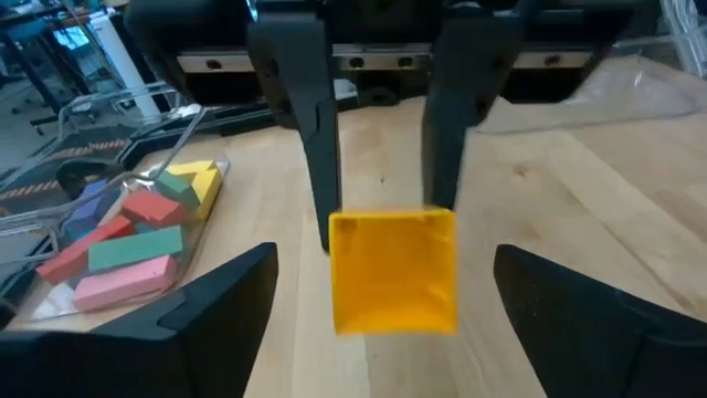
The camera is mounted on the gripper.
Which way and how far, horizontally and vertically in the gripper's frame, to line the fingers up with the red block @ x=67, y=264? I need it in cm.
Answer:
left: 25.0 centimeters, down: 9.3 centimeters
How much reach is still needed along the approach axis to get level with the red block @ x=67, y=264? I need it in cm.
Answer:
approximately 16.0 centimeters
